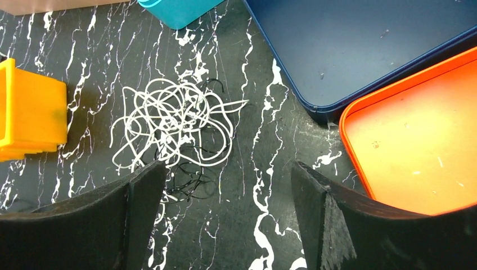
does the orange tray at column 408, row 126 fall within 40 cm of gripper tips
yes
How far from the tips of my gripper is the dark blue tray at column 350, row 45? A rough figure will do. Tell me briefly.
Approximately 18 cm.
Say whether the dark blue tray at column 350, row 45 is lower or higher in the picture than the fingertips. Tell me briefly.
In the picture, the dark blue tray at column 350, row 45 appears higher than the fingertips.
